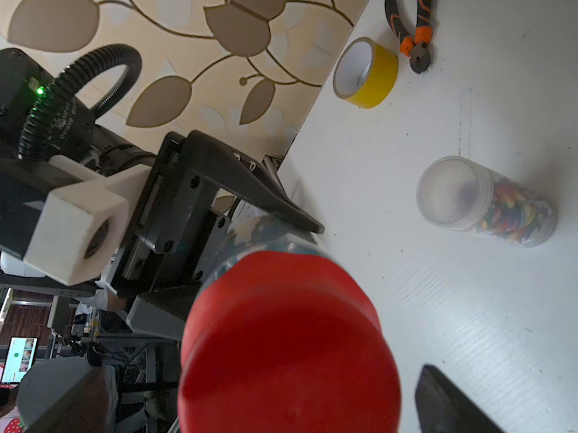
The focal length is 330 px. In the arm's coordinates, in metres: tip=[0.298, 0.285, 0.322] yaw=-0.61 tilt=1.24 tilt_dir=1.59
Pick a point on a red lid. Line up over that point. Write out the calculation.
Red lid: at (289, 392)
Spot straight below the gripper: (255, 389)
Offset right in the picture ≈ 0.014 m
Offset up in the picture ≈ 0.000 m
Picture right, in the arm's axes = (cos(yaw), sin(yaw)) = (cos(-0.61), sin(-0.61)) = (0.820, -0.573)
Picture up, in the arm's axes = (-sin(yaw), cos(yaw)) = (0.573, 0.820)
Move = offset right · picture right + offset up · picture up = 0.014 · (0.820, -0.573) + 0.000 · (0.573, 0.820) = (0.011, -0.008) m
Target = tip + move = (0.298, 0.285) + (0.011, -0.008) = (0.309, 0.277) m
Distance to move = √(0.011² + (-0.008)²) = 0.014 m
Lined up before moving (within 0.02 m)? 0.014 < 0.02, so yes
